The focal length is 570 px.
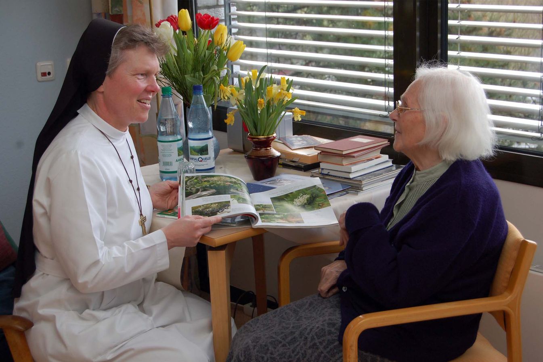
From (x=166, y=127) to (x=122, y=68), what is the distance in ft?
1.72

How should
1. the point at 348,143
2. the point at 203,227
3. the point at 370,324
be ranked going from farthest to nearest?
the point at 348,143 > the point at 203,227 > the point at 370,324

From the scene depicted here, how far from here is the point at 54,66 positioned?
3070mm

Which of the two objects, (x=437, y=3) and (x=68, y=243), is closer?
(x=68, y=243)

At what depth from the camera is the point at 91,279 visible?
4.74 feet

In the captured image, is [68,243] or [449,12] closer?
[68,243]

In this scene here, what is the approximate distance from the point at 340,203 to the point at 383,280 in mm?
462

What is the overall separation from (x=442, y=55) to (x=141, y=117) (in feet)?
4.02

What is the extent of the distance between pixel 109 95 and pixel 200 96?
0.52 metres

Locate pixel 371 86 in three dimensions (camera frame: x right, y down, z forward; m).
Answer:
(0.43, -0.41, 2.46)

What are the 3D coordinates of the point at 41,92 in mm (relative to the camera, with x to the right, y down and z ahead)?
(-1231, -473, 3033)

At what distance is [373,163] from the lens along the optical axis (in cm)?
201

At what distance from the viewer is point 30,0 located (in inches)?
115

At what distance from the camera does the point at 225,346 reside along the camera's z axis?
5.38 ft

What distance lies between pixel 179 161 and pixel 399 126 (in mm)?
813

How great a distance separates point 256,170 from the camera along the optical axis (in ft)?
6.59

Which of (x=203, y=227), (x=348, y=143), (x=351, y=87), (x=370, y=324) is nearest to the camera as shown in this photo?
(x=370, y=324)

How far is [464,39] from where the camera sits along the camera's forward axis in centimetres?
214

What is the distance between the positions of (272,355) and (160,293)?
456mm

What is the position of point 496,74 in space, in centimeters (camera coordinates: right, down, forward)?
(82, -39, 206)

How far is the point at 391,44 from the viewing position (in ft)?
7.68

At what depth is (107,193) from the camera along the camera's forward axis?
1545mm

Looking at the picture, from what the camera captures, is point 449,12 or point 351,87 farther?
point 351,87
